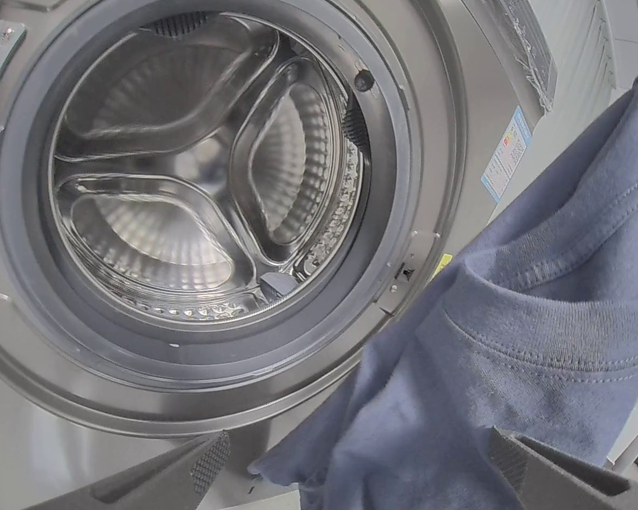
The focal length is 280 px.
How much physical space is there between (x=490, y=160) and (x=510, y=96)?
80 millimetres

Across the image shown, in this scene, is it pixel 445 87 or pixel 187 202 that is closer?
pixel 445 87

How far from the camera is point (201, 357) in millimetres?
242

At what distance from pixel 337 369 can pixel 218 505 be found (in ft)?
1.023

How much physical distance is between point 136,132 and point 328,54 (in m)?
0.319

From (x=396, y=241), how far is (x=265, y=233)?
31.7cm

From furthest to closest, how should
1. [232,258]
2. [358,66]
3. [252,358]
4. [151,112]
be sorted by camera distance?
1. [232,258]
2. [151,112]
3. [252,358]
4. [358,66]

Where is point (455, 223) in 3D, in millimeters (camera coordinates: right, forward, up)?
(155, 296, 40)

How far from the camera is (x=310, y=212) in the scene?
0.577 metres

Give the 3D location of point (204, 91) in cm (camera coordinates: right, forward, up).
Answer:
(-17.5, 38.4, 24.8)

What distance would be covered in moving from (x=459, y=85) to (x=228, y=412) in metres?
0.396

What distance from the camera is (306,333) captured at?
0.267 meters

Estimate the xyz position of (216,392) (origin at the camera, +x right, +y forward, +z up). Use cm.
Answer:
(-10.2, 24.1, -12.9)

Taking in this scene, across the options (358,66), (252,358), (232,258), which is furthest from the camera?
(232,258)

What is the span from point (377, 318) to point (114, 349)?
10.24 inches

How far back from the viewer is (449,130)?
0.244 metres

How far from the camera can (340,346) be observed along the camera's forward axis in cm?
29.9

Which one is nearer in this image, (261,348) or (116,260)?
(261,348)

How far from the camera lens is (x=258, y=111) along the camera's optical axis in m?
0.430

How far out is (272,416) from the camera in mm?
282

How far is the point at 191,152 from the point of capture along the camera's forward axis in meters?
0.406

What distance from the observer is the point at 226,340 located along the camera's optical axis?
0.909ft

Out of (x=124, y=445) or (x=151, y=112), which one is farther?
(x=151, y=112)
